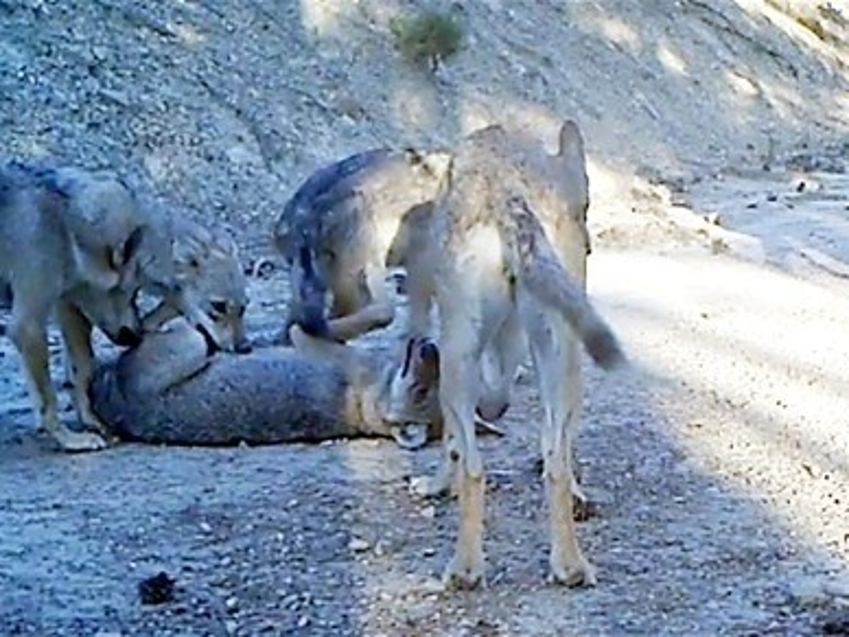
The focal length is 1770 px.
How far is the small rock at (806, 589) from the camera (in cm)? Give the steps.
Edge pixels: (788, 590), (823, 590)
Physical span ≈ 12.2 cm
Span in pixels = 823 - 788 = 35 px
Depth = focal length × physical span / span in pixels = 1770 × 12.2 / 35 = 617.0 cm
